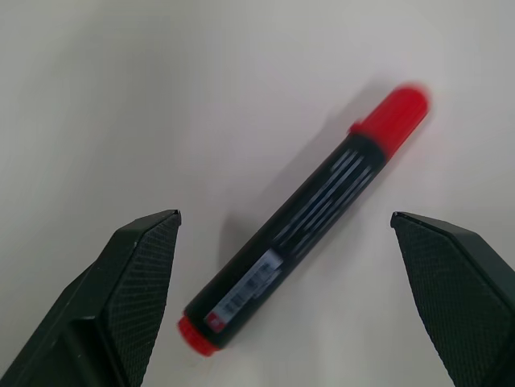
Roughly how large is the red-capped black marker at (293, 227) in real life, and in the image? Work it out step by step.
Physical size: about 13.0 cm
Endpoints: (189, 344), (419, 87)
Size in the image = sqrt((419 - 189)^2 + (344 - 87)^2) = 345 px
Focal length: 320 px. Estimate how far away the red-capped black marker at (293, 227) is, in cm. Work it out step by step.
Depth = focal length * physical size / size in the image = 320 * 13.0 / 345 = 12.1 cm
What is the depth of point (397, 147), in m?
0.123
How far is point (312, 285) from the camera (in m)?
0.126
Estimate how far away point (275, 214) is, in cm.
11.8
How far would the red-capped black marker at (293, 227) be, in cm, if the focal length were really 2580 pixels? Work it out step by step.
Depth = focal length * physical size / size in the image = 2580 * 13.0 / 345 = 97.2 cm
